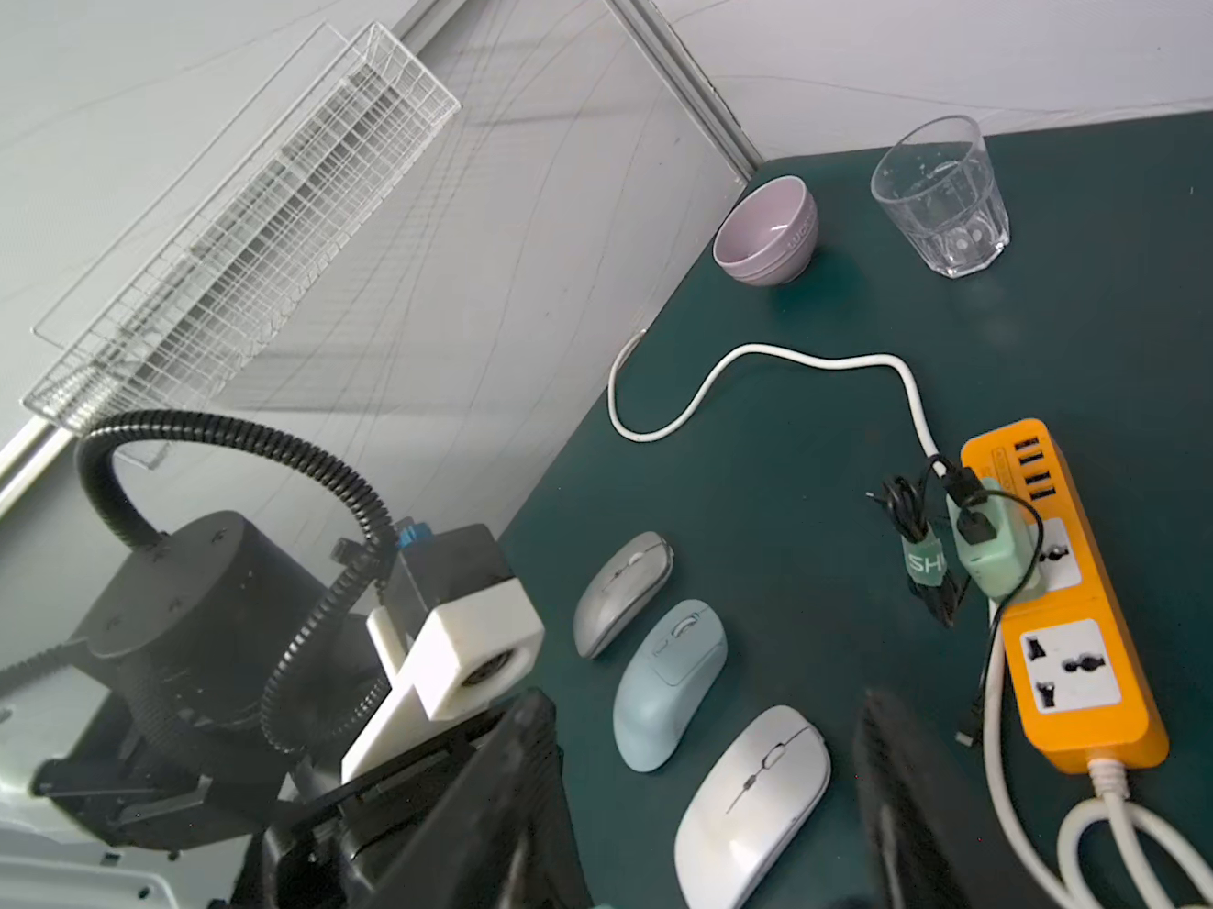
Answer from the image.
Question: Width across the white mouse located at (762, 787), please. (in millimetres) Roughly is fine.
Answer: 56 millimeters

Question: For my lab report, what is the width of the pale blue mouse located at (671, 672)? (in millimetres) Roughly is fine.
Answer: 55 millimeters

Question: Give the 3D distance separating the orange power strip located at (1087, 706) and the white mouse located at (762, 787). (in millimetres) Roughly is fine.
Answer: 175 millimeters

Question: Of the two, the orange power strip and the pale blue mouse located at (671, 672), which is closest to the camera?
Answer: the orange power strip

